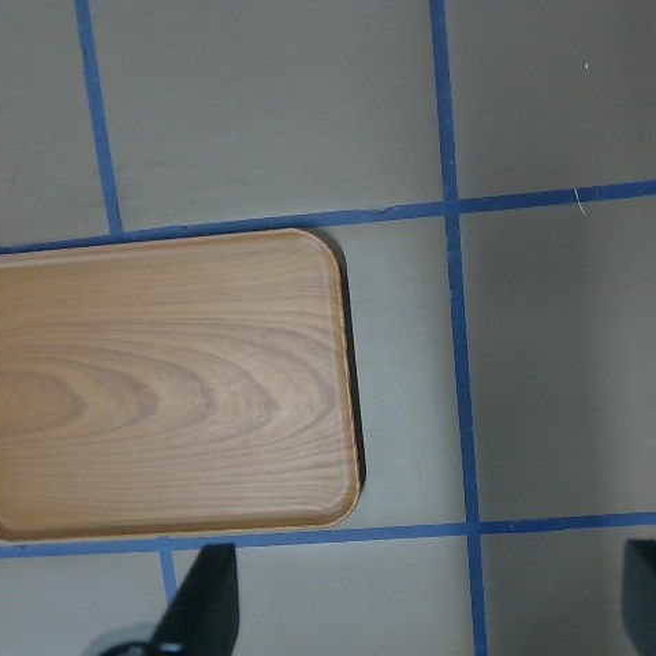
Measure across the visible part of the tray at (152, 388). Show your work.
True size ≈ 22.7 cm
Opposite edges: (133, 243), (159, 533)
Size in pixels = √((159 - 133)² + (533 - 243)²) = 291 px
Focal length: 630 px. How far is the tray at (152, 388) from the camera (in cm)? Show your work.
Distance from the camera = focal length · true size / size in pixels = 630 · 22.7 / 291 = 49.1 cm
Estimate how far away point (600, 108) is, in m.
0.42
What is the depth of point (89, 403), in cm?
48.4
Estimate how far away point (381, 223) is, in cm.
44.8
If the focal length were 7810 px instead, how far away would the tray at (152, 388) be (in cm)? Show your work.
Distance from the camera = focal length · true size / size in pixels = 7810 · 22.7 / 291 = 609.2 cm
